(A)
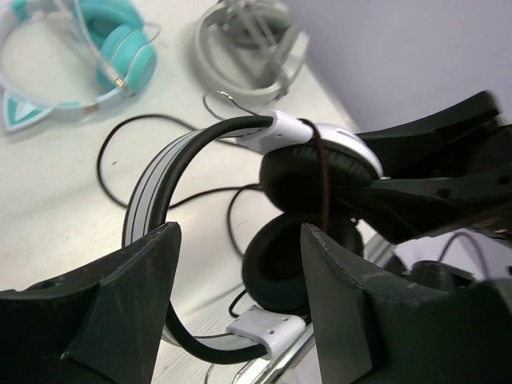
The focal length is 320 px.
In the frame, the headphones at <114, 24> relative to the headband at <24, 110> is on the right.
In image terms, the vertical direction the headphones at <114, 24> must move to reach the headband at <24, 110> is down.
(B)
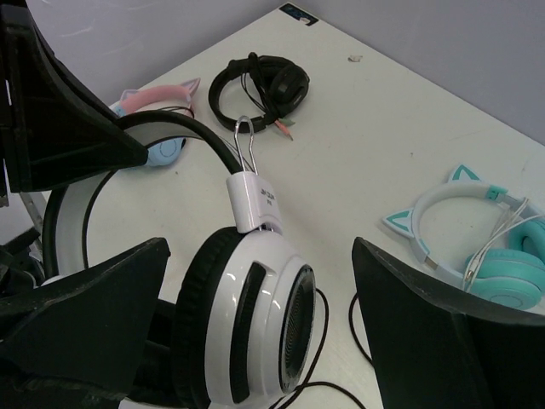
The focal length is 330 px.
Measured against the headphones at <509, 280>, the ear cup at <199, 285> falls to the left in the image.
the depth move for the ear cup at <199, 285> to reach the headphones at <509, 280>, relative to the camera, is farther
